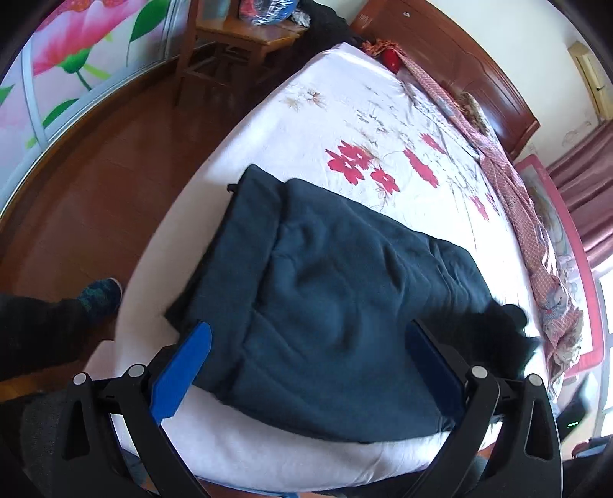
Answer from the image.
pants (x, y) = column 326, row 299
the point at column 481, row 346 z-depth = 24.3 centimetres
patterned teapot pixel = no patterned teapot in view
